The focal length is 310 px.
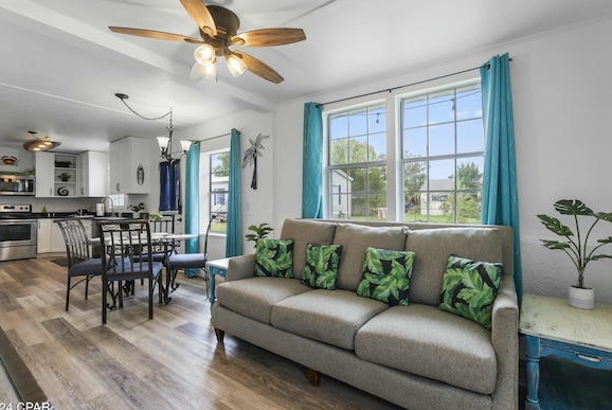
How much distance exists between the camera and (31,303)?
3.73 metres

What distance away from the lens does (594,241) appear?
7.38ft

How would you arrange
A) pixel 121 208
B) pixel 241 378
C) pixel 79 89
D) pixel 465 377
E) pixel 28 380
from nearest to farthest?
pixel 28 380 → pixel 465 377 → pixel 241 378 → pixel 79 89 → pixel 121 208

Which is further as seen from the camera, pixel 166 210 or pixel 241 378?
pixel 166 210

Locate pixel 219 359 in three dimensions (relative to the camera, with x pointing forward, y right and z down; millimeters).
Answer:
(2407, -656, 1179)

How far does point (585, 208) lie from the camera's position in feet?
6.46

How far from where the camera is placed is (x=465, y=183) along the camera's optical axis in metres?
2.96

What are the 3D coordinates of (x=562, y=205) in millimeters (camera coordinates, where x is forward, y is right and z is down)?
(2038, 1715, -2)

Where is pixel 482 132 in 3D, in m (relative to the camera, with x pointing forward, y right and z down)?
(2.85, 1.64, -0.67)

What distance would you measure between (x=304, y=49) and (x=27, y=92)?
11.4 feet

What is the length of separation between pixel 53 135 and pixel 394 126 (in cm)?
625

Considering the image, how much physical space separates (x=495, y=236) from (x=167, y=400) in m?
2.37

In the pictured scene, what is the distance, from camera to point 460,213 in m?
2.98

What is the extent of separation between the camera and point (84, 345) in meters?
2.63

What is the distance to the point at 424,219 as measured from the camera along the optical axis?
3176mm

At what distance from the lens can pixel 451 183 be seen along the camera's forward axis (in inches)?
120

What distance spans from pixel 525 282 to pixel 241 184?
3.60m

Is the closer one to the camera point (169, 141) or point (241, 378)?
point (241, 378)

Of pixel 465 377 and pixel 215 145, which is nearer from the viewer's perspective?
pixel 465 377

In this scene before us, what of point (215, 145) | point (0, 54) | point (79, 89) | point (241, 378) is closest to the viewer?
point (241, 378)

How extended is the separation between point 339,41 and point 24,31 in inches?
98.1

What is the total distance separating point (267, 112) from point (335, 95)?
105cm

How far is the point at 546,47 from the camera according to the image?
7.99 feet
